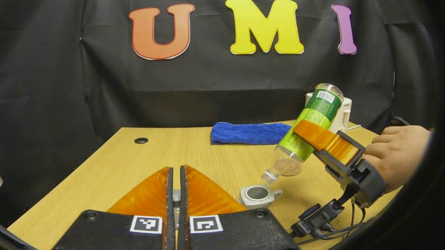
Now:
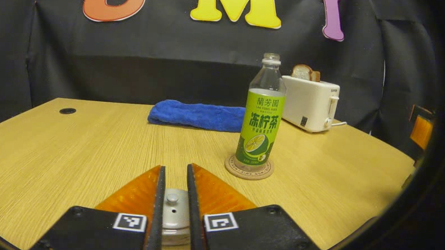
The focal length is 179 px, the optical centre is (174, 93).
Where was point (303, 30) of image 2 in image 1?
[322, 51]
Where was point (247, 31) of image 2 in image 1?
[277, 59]
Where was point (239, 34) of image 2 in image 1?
[271, 63]
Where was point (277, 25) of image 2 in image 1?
[301, 50]
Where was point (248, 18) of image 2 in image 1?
[277, 47]
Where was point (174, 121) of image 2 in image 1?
[231, 141]
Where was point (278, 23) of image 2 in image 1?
[302, 49]
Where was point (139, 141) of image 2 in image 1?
[210, 160]
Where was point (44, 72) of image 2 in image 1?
[103, 104]
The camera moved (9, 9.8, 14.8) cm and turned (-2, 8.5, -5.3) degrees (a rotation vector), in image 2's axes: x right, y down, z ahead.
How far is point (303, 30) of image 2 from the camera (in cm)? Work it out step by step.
Match in image 1: (322, 51)
Lens distortion: too large to triangulate
Depth ≈ 52.0 cm
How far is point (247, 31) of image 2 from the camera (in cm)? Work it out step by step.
Match in image 1: (277, 59)
Lens distortion: too large to triangulate
Depth ≈ 54.5 cm
